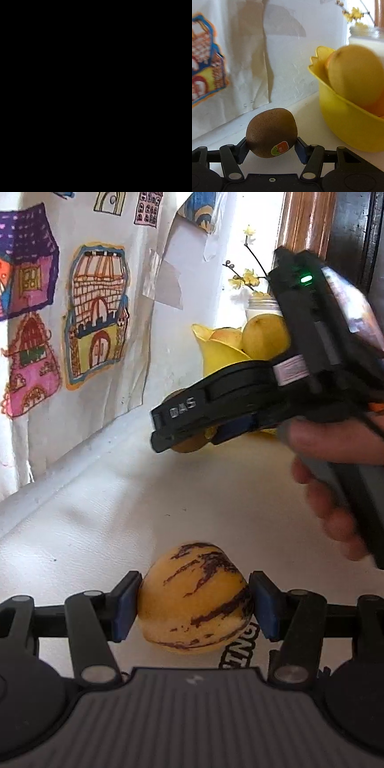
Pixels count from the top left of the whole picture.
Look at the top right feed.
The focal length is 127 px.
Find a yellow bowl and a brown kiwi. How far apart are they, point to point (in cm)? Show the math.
Yellow bowl: at (355, 125), depth ~ 11.1 cm
Brown kiwi: at (271, 128), depth ~ 11.5 cm
Gap in the image plane ~ 8.8 cm
Depth gap = 11.5 - 11.1 = 0.4 cm
Total distance = sqrt(gap in the image plane**2 + depth gap**2) = sqrt(8.8**2 + 0.4**2) = 8.8 cm
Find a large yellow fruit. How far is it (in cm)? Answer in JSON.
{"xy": [357, 74], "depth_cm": 7.6}
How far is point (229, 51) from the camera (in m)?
0.128
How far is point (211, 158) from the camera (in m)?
0.080
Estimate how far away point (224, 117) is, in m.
0.173
